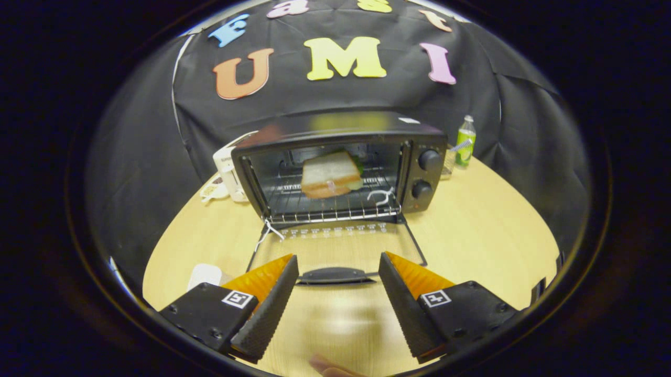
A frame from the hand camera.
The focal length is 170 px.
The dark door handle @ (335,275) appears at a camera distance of 22.2 centimetres.
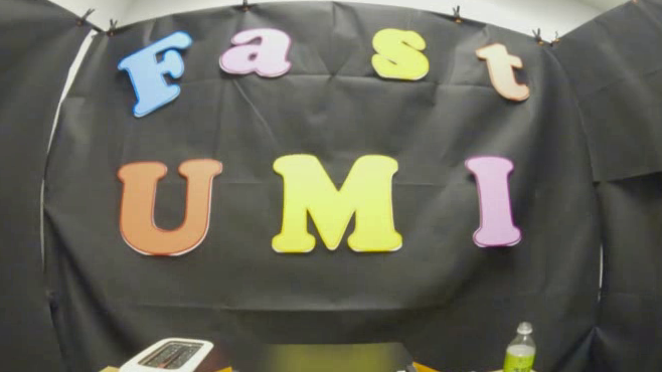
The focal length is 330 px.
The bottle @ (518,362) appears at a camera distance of 46.7 centimetres.
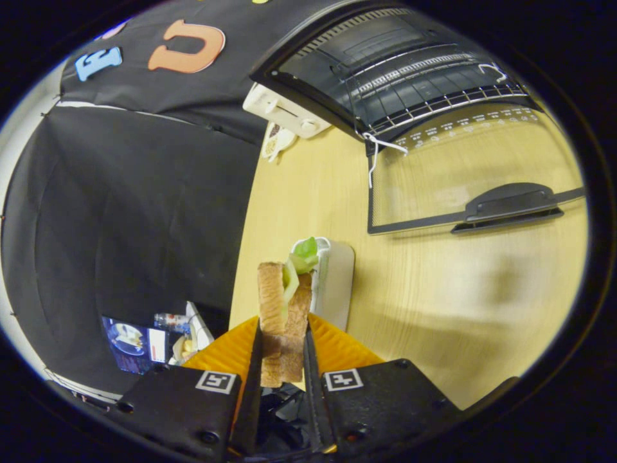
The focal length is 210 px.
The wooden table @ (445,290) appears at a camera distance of 15.2 centimetres.
